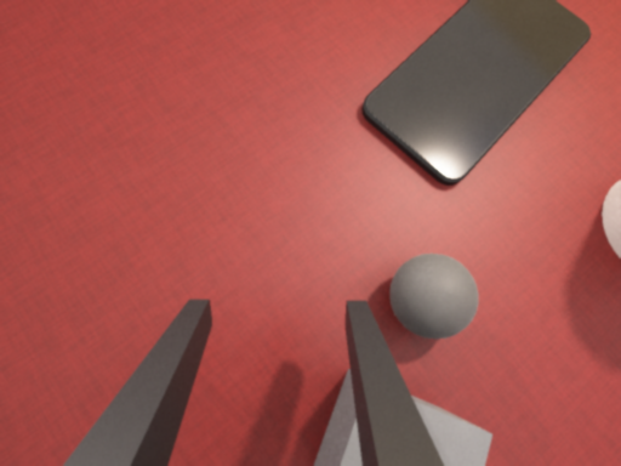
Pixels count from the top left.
Input: Verify: the ball @ column 433, row 296 has smaller depth from the camera than pixel column 318, row 259.
Output: yes
Input: Verify: the phone @ column 473, row 81 has smaller depth from the camera than pixel column 222, row 356.
Output: no
Input: Verify: pixel column 354, row 285 has smaller depth from the camera than the block @ column 443, row 430.
Output: no
Input: Verify: pixel column 501, row 172 has smaller depth from the camera than pixel column 228, row 371.
Output: no
Input: Distance of the phone @ column 473, row 81 relative to the ball @ column 433, row 296?
Output: ~6 inches
